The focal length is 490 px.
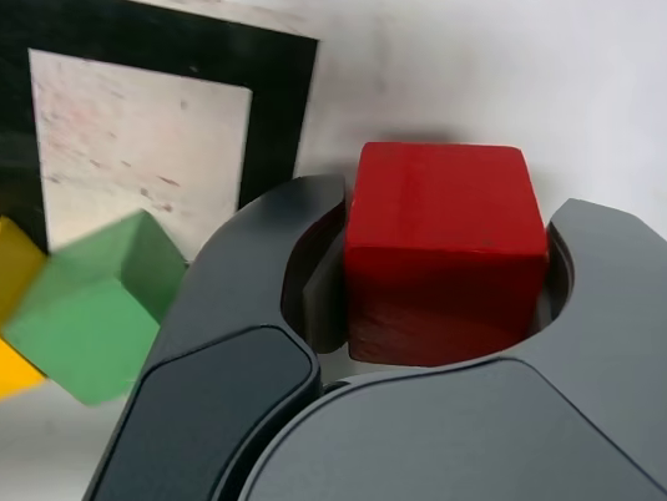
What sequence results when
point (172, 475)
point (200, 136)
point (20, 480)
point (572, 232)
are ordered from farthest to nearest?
point (20, 480) > point (200, 136) > point (572, 232) > point (172, 475)

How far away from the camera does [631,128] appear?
17.2cm

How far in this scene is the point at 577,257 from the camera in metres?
0.08

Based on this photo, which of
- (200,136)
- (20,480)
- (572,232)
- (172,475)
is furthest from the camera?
(20,480)

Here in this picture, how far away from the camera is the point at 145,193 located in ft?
0.52

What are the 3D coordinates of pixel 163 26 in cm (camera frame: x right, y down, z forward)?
(-4.7, -6.2, 13.3)

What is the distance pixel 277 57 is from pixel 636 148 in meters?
0.13

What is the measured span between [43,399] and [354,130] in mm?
172

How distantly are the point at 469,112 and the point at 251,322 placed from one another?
0.12m

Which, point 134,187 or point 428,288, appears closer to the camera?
point 428,288

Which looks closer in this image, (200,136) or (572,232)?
(572,232)

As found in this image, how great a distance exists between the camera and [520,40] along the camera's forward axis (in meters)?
0.15

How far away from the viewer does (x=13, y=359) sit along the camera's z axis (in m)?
0.14

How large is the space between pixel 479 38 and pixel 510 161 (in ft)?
0.19

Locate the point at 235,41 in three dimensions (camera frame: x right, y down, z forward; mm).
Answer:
(-28, -60, 138)

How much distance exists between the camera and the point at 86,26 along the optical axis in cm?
13.1

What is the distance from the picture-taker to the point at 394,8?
5.58 inches

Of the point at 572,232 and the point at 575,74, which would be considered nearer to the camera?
the point at 572,232

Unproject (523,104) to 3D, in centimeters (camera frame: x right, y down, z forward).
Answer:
(6.4, -5.0, 16.3)

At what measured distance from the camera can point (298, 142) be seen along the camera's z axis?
158 mm

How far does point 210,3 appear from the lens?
5.19 inches

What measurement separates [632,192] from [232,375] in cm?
18.0

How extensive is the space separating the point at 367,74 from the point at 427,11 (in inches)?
0.98
